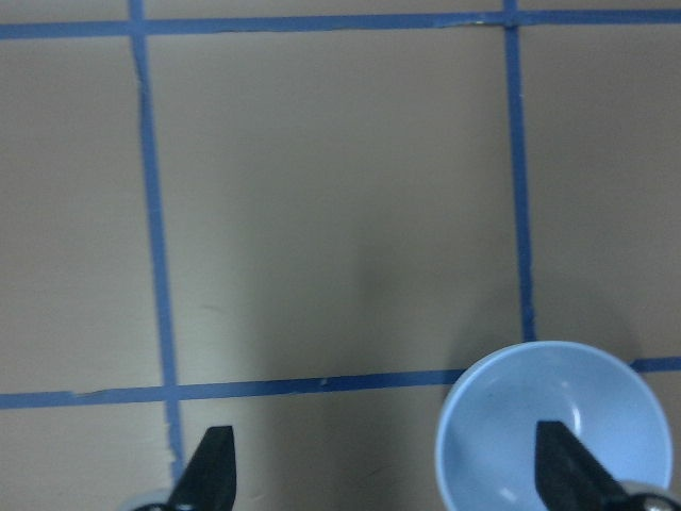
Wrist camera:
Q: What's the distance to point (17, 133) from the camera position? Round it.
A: About 0.35 meters.
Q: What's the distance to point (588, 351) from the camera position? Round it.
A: About 0.31 meters.
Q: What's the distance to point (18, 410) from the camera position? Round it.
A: About 0.37 meters.
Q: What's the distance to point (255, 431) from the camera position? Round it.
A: About 0.37 meters.
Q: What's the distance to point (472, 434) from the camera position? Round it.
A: About 0.34 meters.
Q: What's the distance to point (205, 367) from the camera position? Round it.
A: About 0.37 meters.
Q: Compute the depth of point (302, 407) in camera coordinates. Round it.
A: Roughly 0.37 meters from the viewpoint.
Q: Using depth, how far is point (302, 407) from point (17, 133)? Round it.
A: I'd say 0.29 meters.
